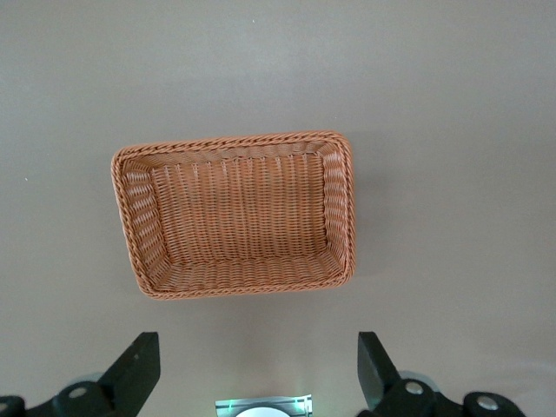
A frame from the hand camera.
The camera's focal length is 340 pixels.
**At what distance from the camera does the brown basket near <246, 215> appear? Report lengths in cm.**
The z-distance from the camera to the brown basket near <246, 215> is 55.4 cm.

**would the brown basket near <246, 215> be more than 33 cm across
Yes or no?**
no

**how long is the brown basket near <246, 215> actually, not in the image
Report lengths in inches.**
Measured end to end, the brown basket near <246, 215> is approximately 13.3 in.

